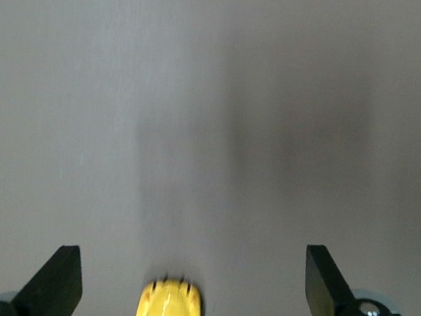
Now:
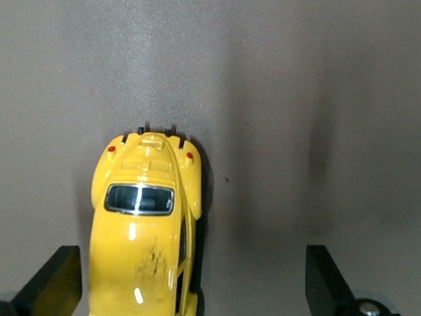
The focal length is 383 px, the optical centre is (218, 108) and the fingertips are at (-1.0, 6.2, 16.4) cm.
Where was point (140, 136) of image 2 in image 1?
[163, 284]
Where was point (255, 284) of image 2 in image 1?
out of view
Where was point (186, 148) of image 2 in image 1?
[191, 292]
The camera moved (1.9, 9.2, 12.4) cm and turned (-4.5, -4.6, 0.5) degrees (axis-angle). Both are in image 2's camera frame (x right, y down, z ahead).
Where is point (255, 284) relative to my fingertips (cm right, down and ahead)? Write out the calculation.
Match in image 1: out of view, so can't triangulate
Depth: about 16.8 cm
Right of the camera = (x - centre x) * depth / focal length = (255 - 218) * 16.8 / 383 = 1.6 cm
Down from the camera = (y - centre y) * depth / focal length = (284 - 108) * 16.8 / 383 = 7.7 cm
From the fingertips = (right, down, depth) - fingertips = (1.6, 7.7, 16.8) - (-1.0, 6.2, 16.4) = (2.6, 1.5, 0.4) cm
Between the fingers? maybe
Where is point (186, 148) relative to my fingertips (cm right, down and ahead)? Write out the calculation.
Match in image 1: (191, 292)
Lens distortion: small
With the camera's turn undone = (191, 292) rotated by (4.5, 4.6, -0.5) degrees = (224, 256)
Shift in y = 256 - 148 = 108 px
Pixels from centre = 256 - 108 = 148 px
Depth = (focal length * move down - pixels from centre * move ahead) / shift = (383 * 9.2 - 148 * 12.4) / 108 = (3523.6 - 1835.2) / 108 = 1688.4 / 108 = 15.6 cm
Right of the camera = (x - centre x) * depth / focal length = (186 - 218) * 15.6 / 383 = -1.3 cm
Down from the camera = (y - centre y) * depth / focal length = (148 - 108) * 15.6 / 383 = 1.6 cm
From the fingertips = (right, down, depth) - fingertips = (-1.3, 1.6, 15.6) - (-1.0, 6.2, 16.4) = (-0.3, -4.6, -0.8) cm
Between the fingers? no
